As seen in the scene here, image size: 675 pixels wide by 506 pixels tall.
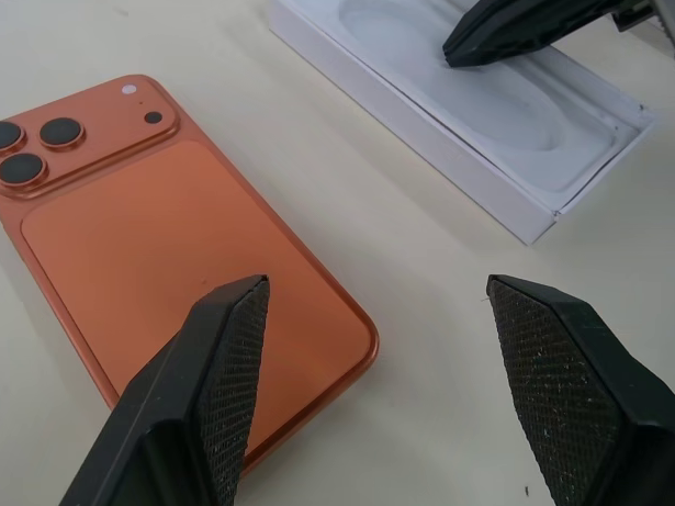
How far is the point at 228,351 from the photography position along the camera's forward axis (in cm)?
7.3

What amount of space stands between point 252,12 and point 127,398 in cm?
23.7

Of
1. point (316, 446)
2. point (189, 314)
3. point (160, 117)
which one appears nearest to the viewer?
point (189, 314)

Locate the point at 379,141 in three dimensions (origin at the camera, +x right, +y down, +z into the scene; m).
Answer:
(0.019, -0.052, 0.201)

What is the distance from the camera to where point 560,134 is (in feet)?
0.671

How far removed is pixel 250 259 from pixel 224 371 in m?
0.082

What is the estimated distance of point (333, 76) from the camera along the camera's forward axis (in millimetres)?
212

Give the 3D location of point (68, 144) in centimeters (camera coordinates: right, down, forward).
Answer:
(-9.9, -4.0, 15.8)

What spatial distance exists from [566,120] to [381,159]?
96 millimetres

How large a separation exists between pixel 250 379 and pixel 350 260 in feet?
0.285

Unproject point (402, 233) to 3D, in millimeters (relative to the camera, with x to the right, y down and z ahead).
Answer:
(26, -8, 178)

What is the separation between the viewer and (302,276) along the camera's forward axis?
0.483ft

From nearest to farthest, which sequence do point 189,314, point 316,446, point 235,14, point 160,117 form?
point 189,314
point 316,446
point 160,117
point 235,14

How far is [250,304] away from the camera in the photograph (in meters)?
0.088

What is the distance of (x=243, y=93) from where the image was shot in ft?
0.687

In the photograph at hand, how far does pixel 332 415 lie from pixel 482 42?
6.89 inches

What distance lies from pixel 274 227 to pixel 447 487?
0.329 ft

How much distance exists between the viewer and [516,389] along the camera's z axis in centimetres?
9.1

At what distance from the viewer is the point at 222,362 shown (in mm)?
69

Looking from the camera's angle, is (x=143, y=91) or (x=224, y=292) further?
(x=143, y=91)

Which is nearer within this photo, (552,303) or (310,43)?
(552,303)

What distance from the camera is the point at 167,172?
0.164 m
